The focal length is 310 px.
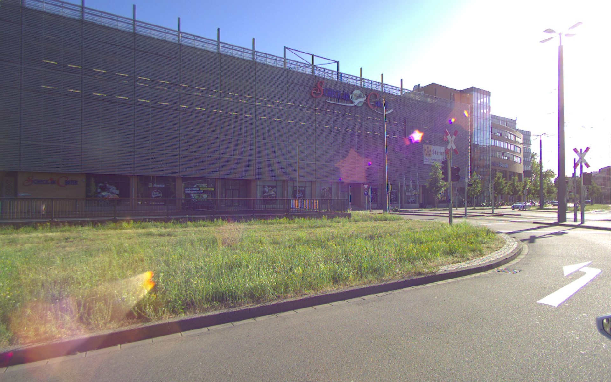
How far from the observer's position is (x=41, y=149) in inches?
1372

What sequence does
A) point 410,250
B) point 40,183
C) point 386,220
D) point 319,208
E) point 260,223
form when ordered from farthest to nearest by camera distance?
1. point 40,183
2. point 319,208
3. point 386,220
4. point 260,223
5. point 410,250

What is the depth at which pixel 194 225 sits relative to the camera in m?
16.4

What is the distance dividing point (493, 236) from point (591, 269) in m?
4.73

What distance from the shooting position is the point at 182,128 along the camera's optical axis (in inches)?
1661

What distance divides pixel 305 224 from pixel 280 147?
34508 millimetres

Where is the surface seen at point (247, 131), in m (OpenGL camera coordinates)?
(-9.11, 8.89, -47.31)

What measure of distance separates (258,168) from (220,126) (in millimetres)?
7986

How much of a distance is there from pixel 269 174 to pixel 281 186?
2866 mm

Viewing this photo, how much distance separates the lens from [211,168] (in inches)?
1748

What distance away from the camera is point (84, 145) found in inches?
1451

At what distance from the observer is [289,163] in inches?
1992

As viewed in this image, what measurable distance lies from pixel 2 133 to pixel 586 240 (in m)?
48.1

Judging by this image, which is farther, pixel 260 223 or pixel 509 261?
pixel 260 223

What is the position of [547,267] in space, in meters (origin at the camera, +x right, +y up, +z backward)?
(5.34, -1.59, -6.99)

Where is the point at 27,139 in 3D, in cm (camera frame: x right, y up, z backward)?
(-3051, 558, -3412)

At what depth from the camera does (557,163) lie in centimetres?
2106

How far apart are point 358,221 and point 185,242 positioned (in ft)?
41.2

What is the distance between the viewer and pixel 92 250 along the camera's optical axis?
308 inches

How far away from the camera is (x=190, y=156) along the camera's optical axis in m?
42.9

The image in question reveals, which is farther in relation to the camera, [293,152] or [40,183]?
[293,152]

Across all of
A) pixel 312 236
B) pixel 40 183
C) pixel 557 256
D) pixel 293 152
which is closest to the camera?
pixel 557 256

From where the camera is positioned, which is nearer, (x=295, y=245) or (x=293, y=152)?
(x=295, y=245)
